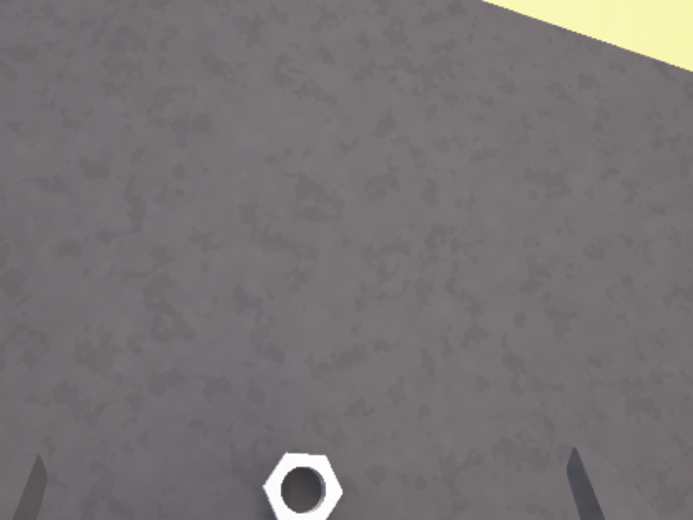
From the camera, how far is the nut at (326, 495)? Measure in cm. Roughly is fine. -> Roughly 17 cm.
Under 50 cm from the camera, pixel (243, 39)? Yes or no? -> Yes
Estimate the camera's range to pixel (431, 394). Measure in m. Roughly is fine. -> Approximately 0.19 m.
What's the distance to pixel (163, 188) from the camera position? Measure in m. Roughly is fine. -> Looks like 0.20 m.
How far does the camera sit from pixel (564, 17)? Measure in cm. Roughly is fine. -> It's 123 cm away.
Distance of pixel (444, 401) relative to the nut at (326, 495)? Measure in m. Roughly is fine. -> I get 0.04 m.
